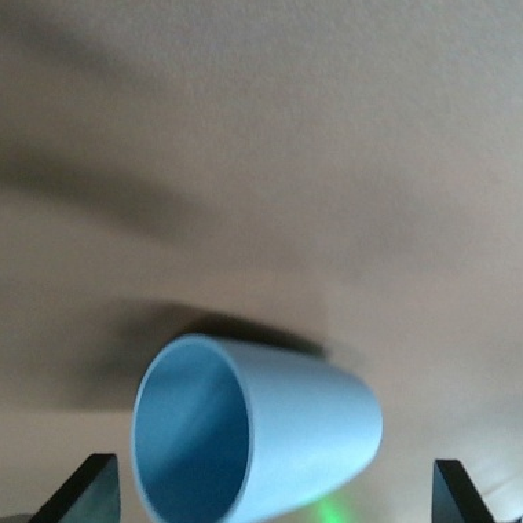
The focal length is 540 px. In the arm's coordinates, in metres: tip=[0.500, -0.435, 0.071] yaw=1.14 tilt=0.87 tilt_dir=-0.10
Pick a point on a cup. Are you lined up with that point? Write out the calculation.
Cup: at (278, 425)
Spot straight below the gripper: (232, 366)
Gap right in the picture: about 0.010 m
Gap up in the picture: about -0.020 m
Picture right, in the arm's axes = (cos(yaw), sin(yaw)) = (cos(1.14), sin(1.14)) = (0.418, 0.909)
Picture up, in the arm's axes = (-sin(yaw), cos(yaw)) = (-0.909, 0.418)
Move = gap right * picture right + gap up * picture up = 0.010 * (0.418, 0.909) + (-0.020) * (-0.909, 0.418) = (0.022, 0.001) m
Target = tip + move = (0.500, -0.435) + (0.022, 0.001) = (0.522, -0.434) m
Length of the move = sqrt(0.022^2 + 0.001^2) = 0.022 m
Lined up (within 0.02 m)? 0.022 >= 0.02, so no
